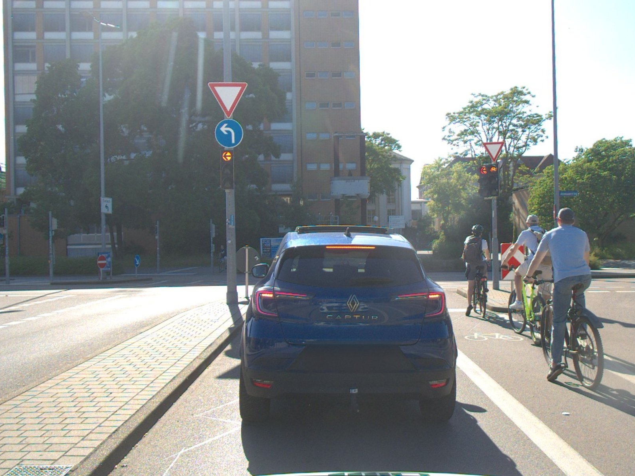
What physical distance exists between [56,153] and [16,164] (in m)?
32.9

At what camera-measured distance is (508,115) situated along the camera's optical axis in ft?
218

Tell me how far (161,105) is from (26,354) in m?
43.9

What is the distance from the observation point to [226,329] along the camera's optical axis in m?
9.91

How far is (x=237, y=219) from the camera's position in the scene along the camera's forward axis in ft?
175

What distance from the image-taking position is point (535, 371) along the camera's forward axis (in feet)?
24.0

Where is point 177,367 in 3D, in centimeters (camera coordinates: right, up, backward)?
(-152, -134, -703)

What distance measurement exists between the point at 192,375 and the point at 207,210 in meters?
45.8

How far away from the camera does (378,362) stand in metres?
4.89

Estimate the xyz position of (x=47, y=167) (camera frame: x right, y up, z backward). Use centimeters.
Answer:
(-2108, 528, -5090)

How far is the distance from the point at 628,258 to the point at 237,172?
30610mm

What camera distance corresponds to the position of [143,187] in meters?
49.6

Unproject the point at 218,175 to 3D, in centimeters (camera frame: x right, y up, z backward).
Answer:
(-999, 601, -6491)

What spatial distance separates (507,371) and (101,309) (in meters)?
10.5

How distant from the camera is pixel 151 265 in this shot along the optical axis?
5190 cm

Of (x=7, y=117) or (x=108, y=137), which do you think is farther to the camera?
(x=7, y=117)

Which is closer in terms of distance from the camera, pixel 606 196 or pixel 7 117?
pixel 606 196

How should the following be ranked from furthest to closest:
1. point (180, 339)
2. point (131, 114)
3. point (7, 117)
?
point (7, 117)
point (131, 114)
point (180, 339)

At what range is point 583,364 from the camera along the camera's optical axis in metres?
7.02

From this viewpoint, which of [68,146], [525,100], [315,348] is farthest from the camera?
[525,100]

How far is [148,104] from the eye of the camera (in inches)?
1972

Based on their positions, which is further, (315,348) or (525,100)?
(525,100)

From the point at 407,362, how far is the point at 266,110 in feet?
170
